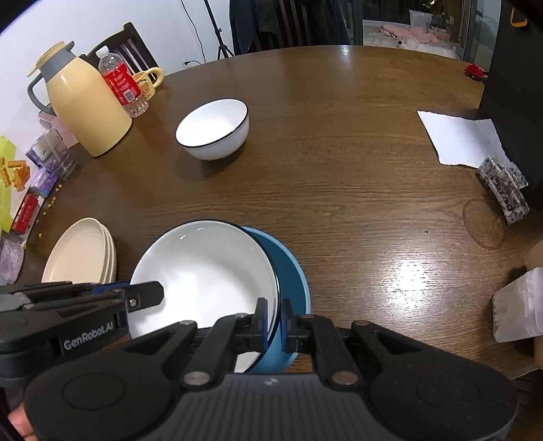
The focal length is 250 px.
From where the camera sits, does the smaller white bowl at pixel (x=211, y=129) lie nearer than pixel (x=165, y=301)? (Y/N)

N.

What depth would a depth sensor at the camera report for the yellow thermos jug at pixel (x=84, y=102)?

36.6 centimetres.

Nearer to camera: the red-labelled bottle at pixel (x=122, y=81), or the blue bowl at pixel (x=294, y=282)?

The blue bowl.

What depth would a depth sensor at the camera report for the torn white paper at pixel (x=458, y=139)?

31.4 centimetres.

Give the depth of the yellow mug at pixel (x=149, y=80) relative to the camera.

53.9 centimetres.

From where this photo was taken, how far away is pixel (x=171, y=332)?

8.2 centimetres.

